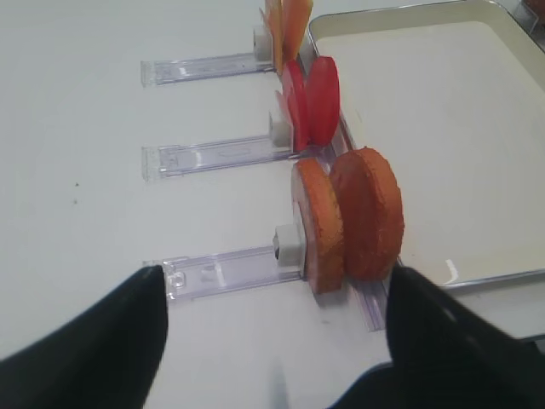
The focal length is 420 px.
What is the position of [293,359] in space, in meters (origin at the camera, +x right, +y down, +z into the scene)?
(0.014, 0.125, 0.301)

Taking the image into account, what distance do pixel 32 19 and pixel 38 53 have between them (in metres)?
0.082

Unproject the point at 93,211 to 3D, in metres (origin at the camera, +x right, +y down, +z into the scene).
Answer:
(-0.162, 0.024, 0.378)

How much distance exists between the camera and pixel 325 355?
0.995 ft

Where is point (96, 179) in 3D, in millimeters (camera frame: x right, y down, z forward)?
(-168, -6, 399)

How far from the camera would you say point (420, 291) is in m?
0.098

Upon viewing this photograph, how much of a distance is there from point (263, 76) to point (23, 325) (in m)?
0.336

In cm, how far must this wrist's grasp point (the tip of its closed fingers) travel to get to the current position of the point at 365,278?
19.4

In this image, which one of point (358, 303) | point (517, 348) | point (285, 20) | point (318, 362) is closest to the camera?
point (517, 348)

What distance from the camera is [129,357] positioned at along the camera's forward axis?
93 mm

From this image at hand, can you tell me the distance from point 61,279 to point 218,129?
0.200 metres

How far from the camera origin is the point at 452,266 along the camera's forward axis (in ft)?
1.134

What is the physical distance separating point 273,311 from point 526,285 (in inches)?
7.95

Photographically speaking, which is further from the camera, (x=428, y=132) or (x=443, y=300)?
(x=428, y=132)

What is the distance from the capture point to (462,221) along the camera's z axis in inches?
14.58

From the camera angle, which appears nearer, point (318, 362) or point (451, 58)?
point (318, 362)

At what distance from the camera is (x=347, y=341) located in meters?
0.310

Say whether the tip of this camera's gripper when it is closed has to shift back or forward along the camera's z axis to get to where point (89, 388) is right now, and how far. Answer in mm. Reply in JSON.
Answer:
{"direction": "back", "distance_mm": 46}

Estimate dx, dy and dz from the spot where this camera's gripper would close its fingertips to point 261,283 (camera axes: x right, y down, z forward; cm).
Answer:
(-1.1, 5.0, 21.3)

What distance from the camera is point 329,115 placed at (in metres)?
0.361

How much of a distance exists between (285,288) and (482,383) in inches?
10.60

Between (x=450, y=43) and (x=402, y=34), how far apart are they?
5.9 cm

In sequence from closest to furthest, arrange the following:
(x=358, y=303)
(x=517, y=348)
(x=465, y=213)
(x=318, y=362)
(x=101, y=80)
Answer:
(x=517, y=348)
(x=318, y=362)
(x=358, y=303)
(x=465, y=213)
(x=101, y=80)

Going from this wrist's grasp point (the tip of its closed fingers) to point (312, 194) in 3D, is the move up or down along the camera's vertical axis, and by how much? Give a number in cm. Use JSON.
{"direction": "up", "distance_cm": 2.2}

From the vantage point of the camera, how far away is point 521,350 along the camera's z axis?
76 millimetres

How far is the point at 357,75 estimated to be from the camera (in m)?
0.487

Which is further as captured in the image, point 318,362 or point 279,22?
point 279,22
